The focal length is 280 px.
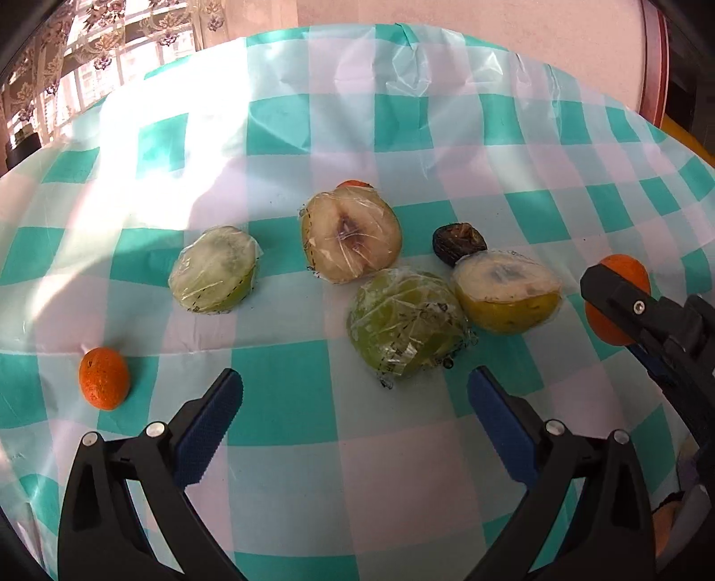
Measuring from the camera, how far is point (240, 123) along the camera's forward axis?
187 mm

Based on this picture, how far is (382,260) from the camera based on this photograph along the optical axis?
0.532ft

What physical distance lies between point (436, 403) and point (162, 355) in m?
0.167

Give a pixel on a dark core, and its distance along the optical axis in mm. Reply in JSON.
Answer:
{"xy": [352, 235], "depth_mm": 162}

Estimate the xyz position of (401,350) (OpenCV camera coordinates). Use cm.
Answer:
(2.0, 2.4, 11.6)

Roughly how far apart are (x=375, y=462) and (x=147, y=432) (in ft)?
0.306

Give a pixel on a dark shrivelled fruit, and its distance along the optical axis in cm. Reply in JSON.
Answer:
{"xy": [458, 244], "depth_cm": 17.0}

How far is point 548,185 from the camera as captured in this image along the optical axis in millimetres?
211

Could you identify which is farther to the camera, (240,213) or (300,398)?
(240,213)

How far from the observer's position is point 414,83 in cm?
19.0

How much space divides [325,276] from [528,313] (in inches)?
4.53

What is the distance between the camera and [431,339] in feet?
0.373

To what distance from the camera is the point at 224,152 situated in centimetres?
19.0

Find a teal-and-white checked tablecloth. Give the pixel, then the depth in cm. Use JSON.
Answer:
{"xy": [285, 393], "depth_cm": 13.0}

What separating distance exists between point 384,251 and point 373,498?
132 millimetres

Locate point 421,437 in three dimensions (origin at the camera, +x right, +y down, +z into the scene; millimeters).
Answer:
(30, 66, 113)

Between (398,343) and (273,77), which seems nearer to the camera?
(398,343)

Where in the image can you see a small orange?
(103, 379)

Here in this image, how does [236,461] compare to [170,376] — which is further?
[170,376]

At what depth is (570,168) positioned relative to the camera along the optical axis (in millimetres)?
208

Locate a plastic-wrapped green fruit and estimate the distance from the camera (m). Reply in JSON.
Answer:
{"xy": [407, 322], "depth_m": 0.115}

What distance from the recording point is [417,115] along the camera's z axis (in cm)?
20.9
